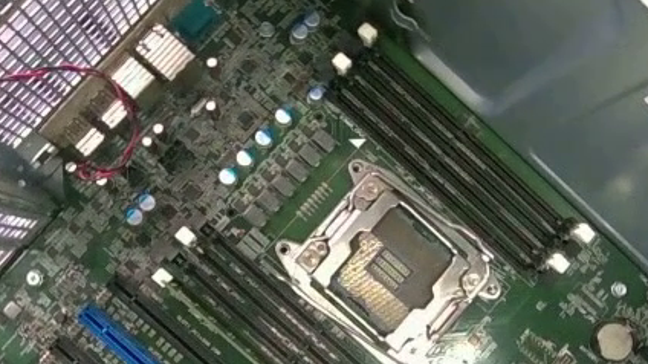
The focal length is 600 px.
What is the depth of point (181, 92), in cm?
30.4
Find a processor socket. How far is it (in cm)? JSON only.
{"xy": [387, 266], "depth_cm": 30.9}
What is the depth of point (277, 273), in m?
0.293
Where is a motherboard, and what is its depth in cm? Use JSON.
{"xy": [321, 266], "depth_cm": 30.1}
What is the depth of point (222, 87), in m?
0.307
